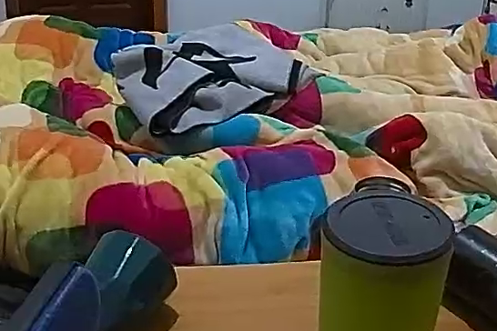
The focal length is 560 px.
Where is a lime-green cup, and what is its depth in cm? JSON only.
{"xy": [384, 243], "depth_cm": 25.2}
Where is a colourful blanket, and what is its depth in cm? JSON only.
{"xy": [20, 124], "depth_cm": 72.8}
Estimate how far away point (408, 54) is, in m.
1.280
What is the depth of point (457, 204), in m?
0.801
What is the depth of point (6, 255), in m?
0.606
